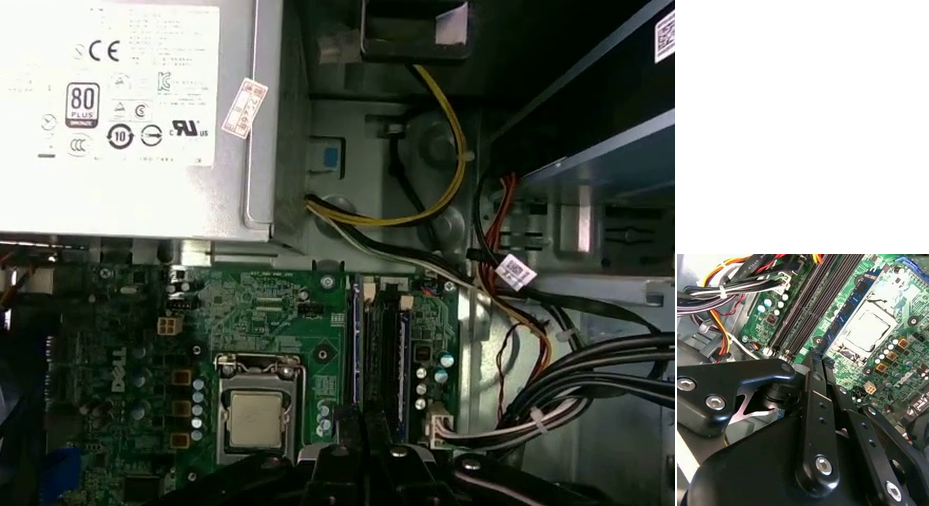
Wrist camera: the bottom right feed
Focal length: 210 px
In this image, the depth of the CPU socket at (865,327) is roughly 0.225 m.
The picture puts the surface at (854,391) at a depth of 0.277 m.
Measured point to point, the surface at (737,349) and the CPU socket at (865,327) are 0.152 m apart.
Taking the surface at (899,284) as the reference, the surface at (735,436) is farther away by 0.062 m.
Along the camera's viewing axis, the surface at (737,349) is 0.254 m out.
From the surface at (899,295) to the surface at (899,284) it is 0.011 m.
